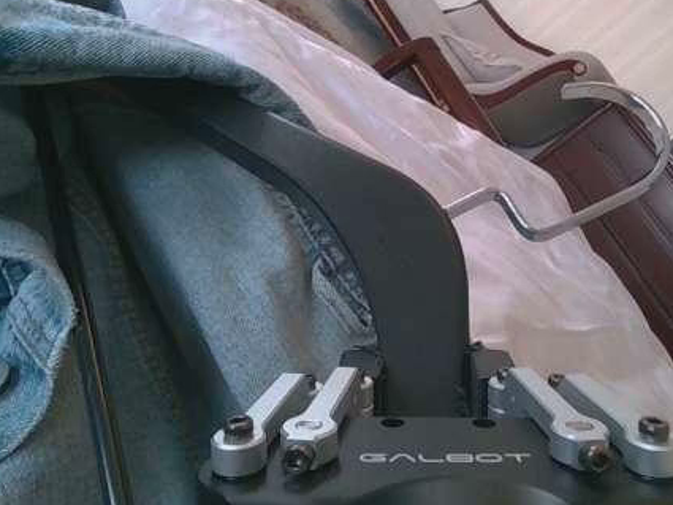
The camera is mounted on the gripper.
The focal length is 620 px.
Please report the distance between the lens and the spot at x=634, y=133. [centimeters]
267.5 centimeters.
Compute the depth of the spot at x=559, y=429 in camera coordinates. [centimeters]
11.6 centimeters.
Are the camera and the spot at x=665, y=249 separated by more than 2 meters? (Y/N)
Y.
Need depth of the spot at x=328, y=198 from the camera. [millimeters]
213 millimeters.
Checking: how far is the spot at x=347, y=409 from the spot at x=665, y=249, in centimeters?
281.5 centimeters.
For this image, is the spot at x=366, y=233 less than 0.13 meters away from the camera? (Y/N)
N.
